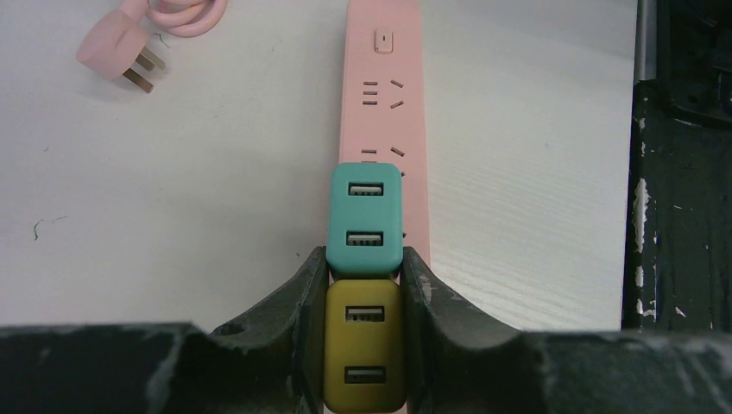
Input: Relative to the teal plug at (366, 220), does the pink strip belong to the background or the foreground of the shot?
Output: The background.
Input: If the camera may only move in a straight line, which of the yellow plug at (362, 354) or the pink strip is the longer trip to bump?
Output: The pink strip.
